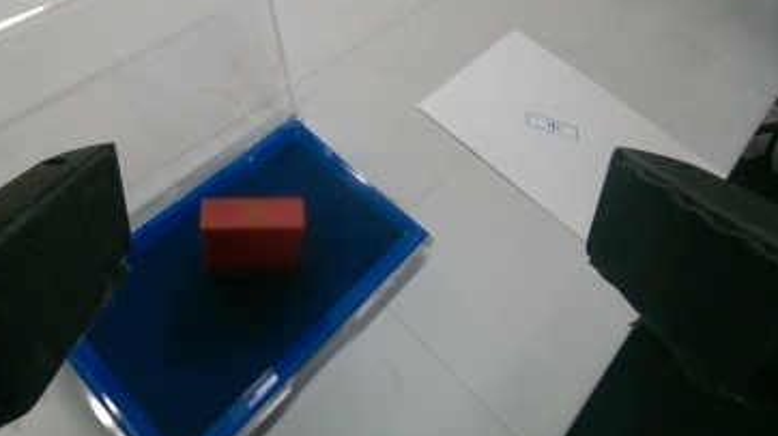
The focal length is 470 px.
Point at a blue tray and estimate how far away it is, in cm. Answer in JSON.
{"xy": [198, 342], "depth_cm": 16.6}
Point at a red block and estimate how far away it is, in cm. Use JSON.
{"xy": [252, 228], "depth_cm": 15.0}
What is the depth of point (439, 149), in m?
0.243
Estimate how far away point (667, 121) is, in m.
0.279
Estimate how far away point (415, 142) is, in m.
0.243
